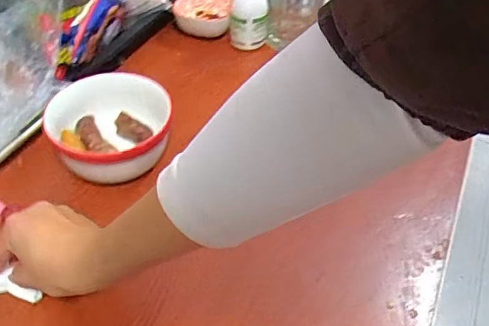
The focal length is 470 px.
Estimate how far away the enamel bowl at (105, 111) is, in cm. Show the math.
Opposite edges: (43, 126), (170, 126)
Physical span ≈ 12.9 cm
Span in pixels = 170 - 43 = 127 px
Distance = focal length · physical span / span in pixels = 470 · 12.9 / 127 = 47.7 cm
